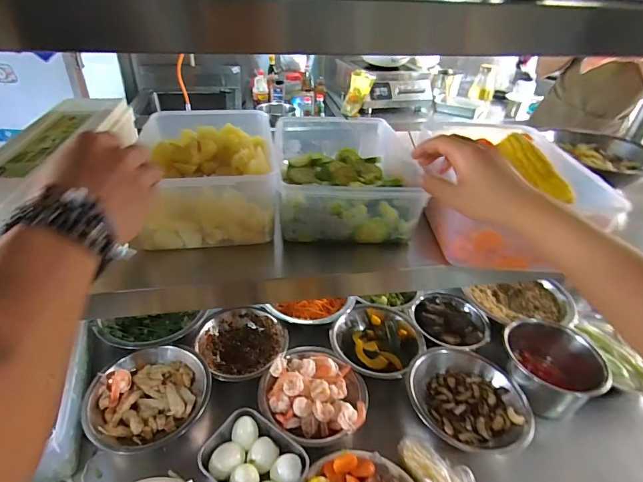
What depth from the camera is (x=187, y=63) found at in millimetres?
2081

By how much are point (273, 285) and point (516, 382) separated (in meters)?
0.485

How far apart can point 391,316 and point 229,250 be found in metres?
0.383

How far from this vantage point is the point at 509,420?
60.9 centimetres

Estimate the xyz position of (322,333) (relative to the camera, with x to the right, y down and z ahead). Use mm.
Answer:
(0, 186, 758)

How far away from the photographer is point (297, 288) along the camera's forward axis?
2.717ft

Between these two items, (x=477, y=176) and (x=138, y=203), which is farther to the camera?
(x=477, y=176)

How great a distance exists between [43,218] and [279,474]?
45.4 cm

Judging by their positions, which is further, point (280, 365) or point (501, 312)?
point (501, 312)

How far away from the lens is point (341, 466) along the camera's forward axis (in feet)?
1.686

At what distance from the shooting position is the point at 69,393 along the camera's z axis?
0.500 m

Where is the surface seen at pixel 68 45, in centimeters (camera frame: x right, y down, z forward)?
(-49.1, -38.0, 70.1)

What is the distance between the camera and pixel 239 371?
2.204ft

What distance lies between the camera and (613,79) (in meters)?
1.239

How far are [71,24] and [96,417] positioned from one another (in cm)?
70.4

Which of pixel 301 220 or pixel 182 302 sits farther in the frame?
pixel 182 302

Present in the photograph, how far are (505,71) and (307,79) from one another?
1.226m

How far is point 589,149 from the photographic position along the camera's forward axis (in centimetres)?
71.2

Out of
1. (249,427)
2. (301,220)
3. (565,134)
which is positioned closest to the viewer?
(301,220)

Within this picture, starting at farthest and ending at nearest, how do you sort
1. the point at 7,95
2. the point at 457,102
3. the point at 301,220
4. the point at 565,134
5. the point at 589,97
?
the point at 457,102
the point at 7,95
the point at 589,97
the point at 565,134
the point at 301,220

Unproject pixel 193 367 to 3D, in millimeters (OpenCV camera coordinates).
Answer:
(-221, 218, 636)

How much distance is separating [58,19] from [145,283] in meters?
0.542

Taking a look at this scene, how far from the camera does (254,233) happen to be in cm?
49.2
